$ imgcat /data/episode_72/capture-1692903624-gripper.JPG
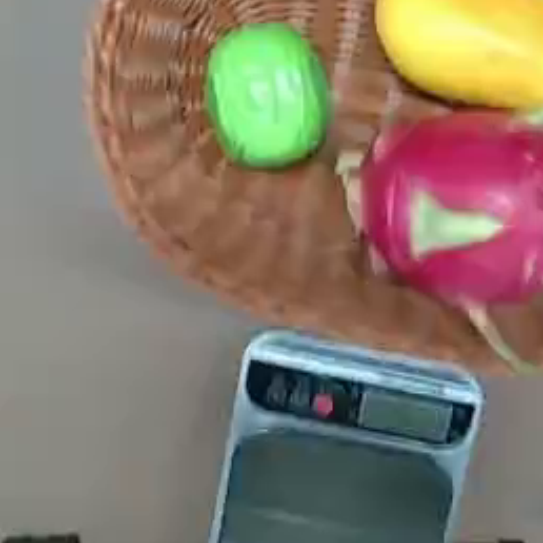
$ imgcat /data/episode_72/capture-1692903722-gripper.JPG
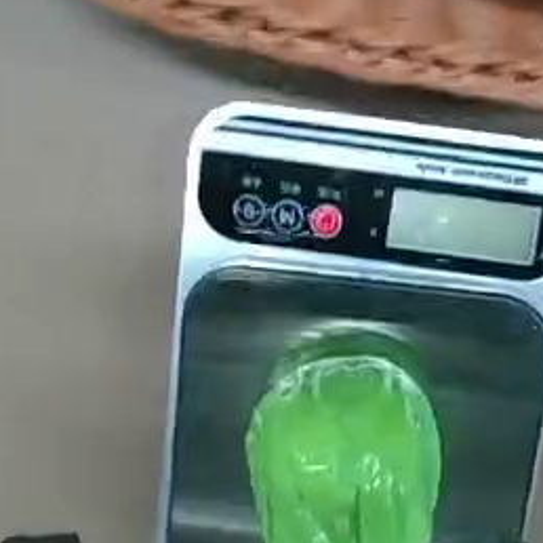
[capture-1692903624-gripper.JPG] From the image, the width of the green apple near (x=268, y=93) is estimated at 65 mm.
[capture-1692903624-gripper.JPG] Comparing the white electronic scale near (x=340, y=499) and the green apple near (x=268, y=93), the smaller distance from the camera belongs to the green apple.
